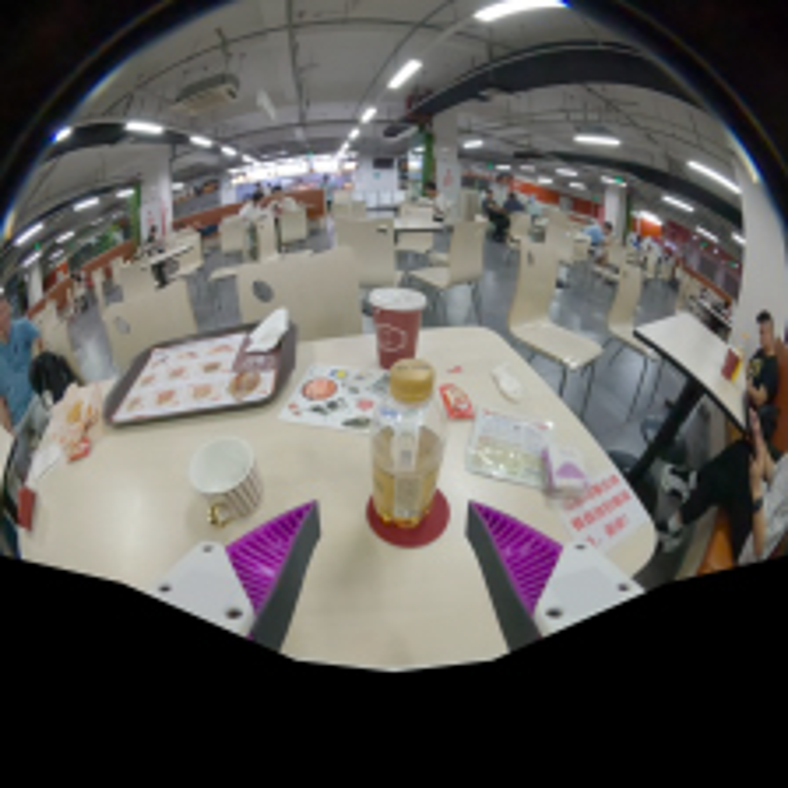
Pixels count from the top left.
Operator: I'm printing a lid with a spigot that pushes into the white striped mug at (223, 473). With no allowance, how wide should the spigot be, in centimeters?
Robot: About 7 cm.
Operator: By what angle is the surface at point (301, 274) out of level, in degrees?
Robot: About 74°.
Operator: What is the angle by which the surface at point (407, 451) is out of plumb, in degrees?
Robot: About 17°.
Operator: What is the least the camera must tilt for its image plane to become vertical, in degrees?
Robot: About 38°.
